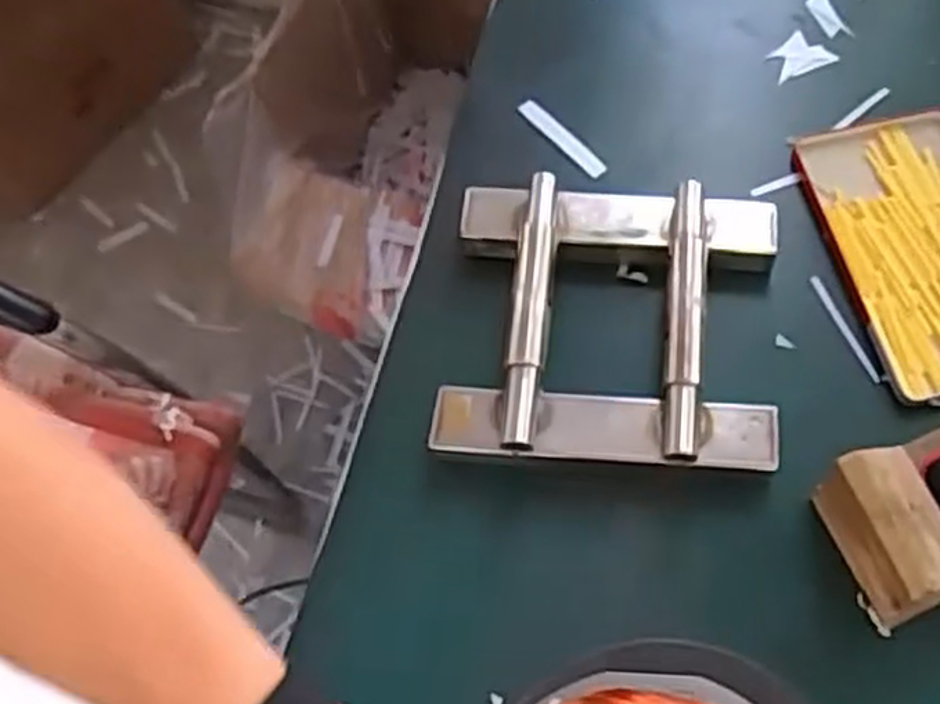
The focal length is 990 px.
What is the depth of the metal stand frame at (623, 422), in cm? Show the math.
Edges: (432, 414), (778, 414)
Actual size ≈ 20.8 cm
Size in pixels = 778 - 432 = 346 px
Depth = focal length · actual size / size in pixels = 990 · 20.8 / 346 = 59.5 cm
